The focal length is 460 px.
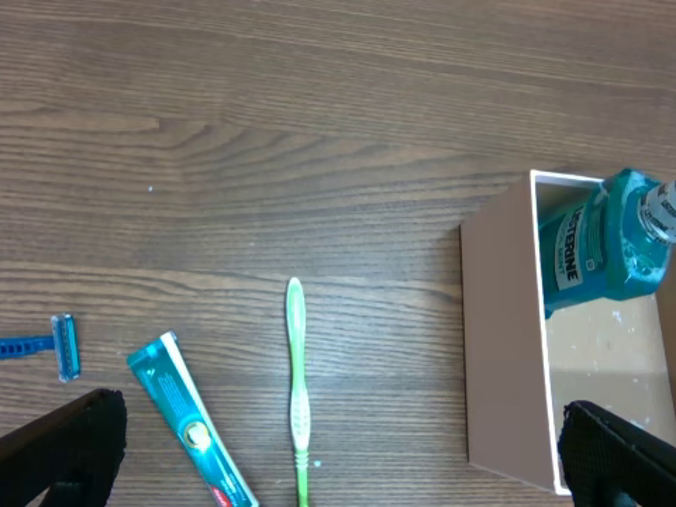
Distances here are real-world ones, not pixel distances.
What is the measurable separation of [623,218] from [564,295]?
6.7 cm

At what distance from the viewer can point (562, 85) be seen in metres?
0.448

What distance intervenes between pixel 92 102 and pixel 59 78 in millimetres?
32

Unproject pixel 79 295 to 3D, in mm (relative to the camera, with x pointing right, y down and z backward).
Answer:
(-177, 29, -313)

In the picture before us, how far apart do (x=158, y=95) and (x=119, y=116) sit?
0.115ft

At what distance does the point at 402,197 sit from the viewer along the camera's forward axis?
38.0cm

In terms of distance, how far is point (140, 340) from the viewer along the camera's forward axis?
1.024 feet

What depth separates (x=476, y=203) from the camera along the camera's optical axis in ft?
1.286

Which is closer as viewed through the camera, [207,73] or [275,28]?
[207,73]

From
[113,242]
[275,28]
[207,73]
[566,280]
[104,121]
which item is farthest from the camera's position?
[275,28]

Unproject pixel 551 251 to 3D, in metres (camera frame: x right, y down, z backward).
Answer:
(0.145, -0.001, -0.308)

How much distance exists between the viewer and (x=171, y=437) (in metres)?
0.299

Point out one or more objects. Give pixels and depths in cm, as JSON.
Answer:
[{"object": "bottle", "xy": [607, 245], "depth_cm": 25.4}, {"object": "container", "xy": [509, 354], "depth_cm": 28.6}, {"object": "toothbrush", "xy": [299, 395], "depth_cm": 31.2}, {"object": "tube", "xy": [186, 424], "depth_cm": 28.9}]

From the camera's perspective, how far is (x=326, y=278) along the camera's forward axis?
34.8 cm

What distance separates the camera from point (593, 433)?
83 mm

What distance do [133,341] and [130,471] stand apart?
0.082 m

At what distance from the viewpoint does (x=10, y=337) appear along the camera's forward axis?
298 millimetres

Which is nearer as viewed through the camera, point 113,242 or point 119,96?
point 113,242
